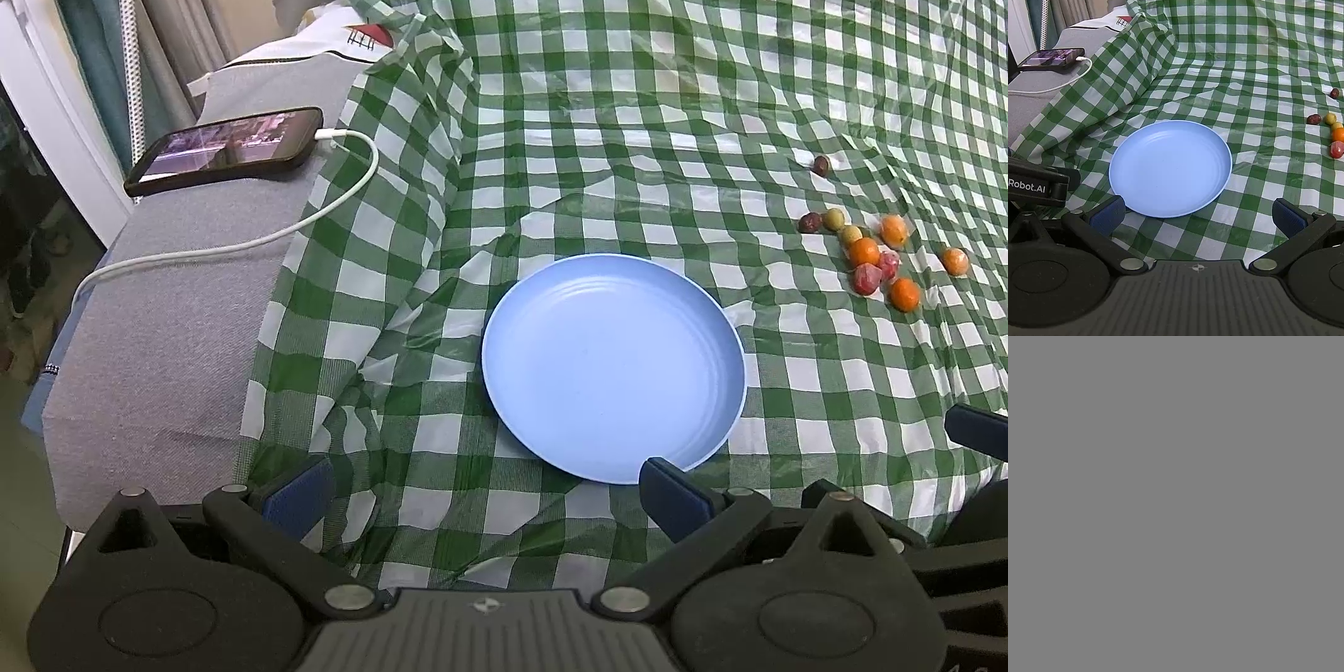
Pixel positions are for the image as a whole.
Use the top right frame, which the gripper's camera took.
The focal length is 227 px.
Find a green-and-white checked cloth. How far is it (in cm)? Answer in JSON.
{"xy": [1262, 64], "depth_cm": 58.6}
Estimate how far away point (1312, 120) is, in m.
0.426
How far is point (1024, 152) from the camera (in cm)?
25.2
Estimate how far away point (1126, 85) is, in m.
0.473
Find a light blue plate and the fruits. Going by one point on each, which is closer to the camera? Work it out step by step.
Light blue plate: at (1153, 203), depth ≈ 32.7 cm
Fruits: at (1340, 134), depth ≈ 37.0 cm
Comparison: 32.7 < 37.0
Closer: light blue plate
